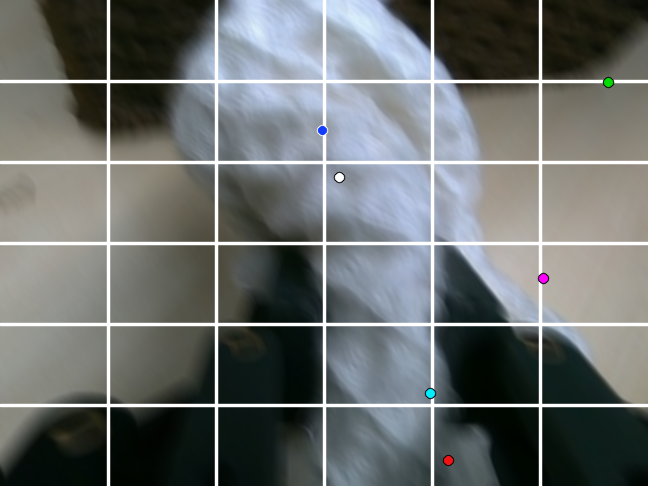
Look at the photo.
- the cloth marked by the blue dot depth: 7.9 cm.
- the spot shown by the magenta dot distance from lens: 17.8 cm.
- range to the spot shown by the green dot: 24.1 cm.
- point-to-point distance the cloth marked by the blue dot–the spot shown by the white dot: 1.0 cm.
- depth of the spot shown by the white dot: 7.7 cm.
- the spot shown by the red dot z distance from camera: 7.5 cm.
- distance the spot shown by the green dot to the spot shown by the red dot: 25.0 cm.
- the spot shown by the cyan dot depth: 7.0 cm.
